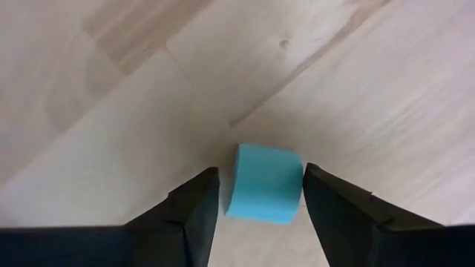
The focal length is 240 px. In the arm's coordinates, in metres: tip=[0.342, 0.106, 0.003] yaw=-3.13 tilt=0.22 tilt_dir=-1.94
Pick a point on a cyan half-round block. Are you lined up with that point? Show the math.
Cyan half-round block: pixel (268, 166)
Where the gripper would land: (262, 176)
Error right in the picture ≈ 0.001 m
Error up in the picture ≈ 0.007 m
Picture right, in the arm's axes = (cos(yaw), sin(yaw)) = (cos(-3.13), sin(-3.13)) = (-1.000, -0.012)
Picture up, in the arm's axes = (-sin(yaw), cos(yaw)) = (0.012, -1.000)
Move = error right × picture right + error up × picture up = 0.001 × (-1.000, -0.012) + 0.007 × (0.012, -1.000) = (-0.001, -0.007) m
Target = tip + move = (0.342, 0.106) + (-0.001, -0.007) = (0.341, 0.099) m
Length of the move = √((-0.001)² + (-0.007)²) = 0.007 m
Lined up (within 0.02 m)? 0.007 < 0.02, so yes
